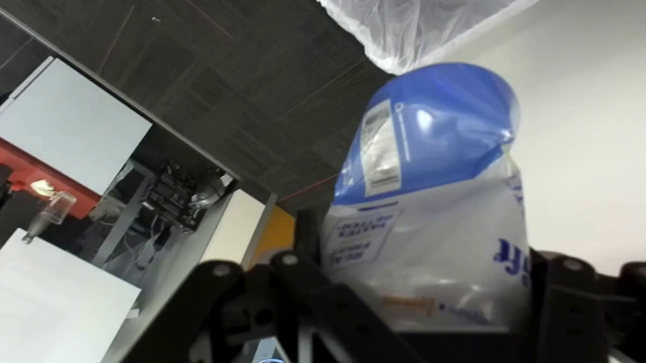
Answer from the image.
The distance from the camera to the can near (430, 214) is 13 centimeters.
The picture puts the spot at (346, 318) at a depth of 9 centimeters.
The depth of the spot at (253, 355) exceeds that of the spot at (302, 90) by 325 centimeters.
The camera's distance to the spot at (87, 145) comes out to 218 centimeters.
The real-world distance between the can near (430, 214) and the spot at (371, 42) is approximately 66 centimeters.
